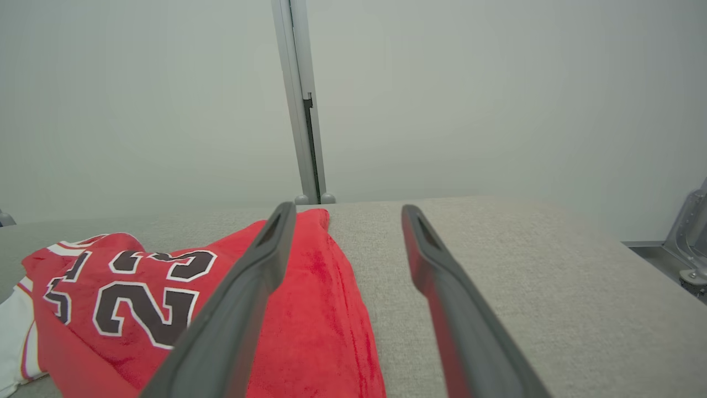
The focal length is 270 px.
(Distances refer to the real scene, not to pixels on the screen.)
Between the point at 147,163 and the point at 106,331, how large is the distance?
64.1 cm

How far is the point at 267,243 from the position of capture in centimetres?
8.4

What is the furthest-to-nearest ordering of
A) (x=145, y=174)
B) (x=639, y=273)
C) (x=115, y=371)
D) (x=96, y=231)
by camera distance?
(x=145, y=174), (x=96, y=231), (x=639, y=273), (x=115, y=371)

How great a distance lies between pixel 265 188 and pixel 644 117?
0.938 metres

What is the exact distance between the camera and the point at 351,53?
56.8 centimetres

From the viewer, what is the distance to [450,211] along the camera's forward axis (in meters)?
0.380

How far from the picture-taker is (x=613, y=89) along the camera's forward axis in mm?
577

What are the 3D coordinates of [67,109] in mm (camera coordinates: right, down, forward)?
(-703, -213, 632)

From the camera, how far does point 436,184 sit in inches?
27.31

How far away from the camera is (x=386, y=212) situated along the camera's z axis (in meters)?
0.390

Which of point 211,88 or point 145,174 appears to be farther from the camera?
point 145,174

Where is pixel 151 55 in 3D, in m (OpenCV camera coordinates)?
(-0.441, -0.308, 0.578)

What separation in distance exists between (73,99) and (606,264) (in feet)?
3.431

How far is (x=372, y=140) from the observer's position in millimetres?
650

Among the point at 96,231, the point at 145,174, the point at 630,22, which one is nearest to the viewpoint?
the point at 96,231

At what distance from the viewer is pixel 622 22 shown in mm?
519

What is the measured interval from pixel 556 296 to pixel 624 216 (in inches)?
29.52

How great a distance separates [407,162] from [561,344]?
0.514 meters

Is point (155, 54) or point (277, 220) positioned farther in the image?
point (155, 54)

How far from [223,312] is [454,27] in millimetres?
647

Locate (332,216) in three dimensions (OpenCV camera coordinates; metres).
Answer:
(-0.028, 0.029, 0.388)

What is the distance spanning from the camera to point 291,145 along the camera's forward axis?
66.1 centimetres

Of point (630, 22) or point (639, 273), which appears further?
point (630, 22)
